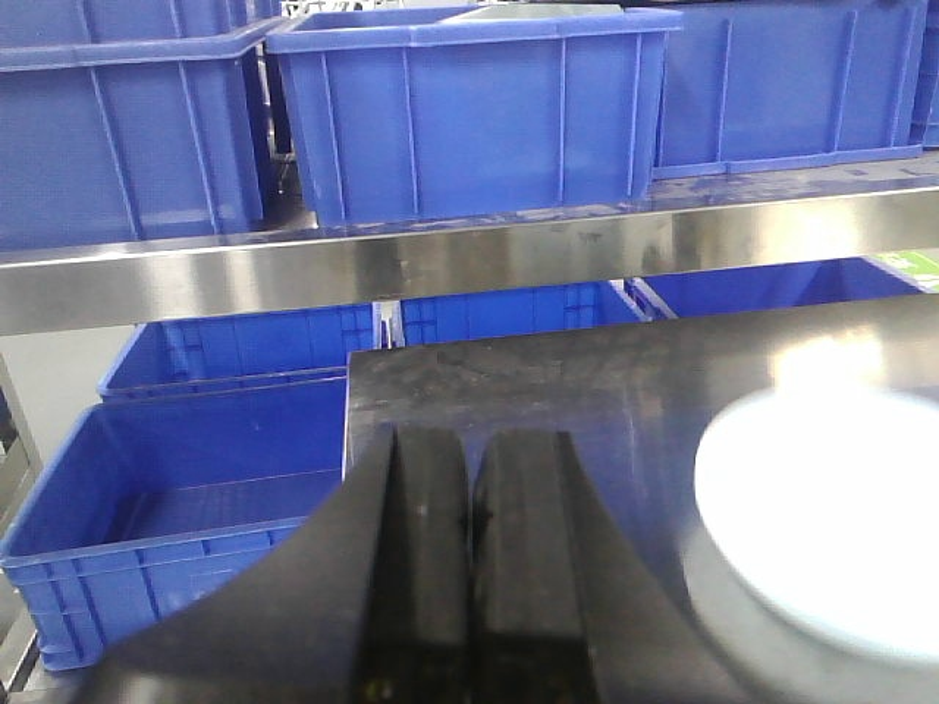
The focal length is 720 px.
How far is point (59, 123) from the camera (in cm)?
57.9
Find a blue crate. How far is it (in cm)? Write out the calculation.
Location: (421, 118)
Endpoints: (290, 121), (658, 102)
Apparent size = sqrt((658 - 290)^2 + (121 - 102)^2) = 368 px
Physical size: about 32.6 cm
Distance = focal length * physical size / apparent size = 720 * 32.6 / 368 = 63.8 cm
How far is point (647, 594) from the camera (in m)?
0.079
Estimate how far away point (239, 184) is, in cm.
63.0
